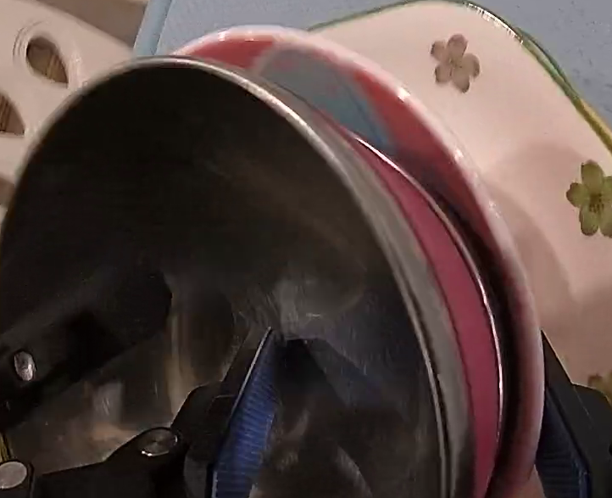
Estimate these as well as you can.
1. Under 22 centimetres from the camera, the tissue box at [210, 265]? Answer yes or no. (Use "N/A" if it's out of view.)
N/A
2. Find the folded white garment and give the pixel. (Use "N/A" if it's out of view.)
N/A
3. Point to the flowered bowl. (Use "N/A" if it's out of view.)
[584, 201]
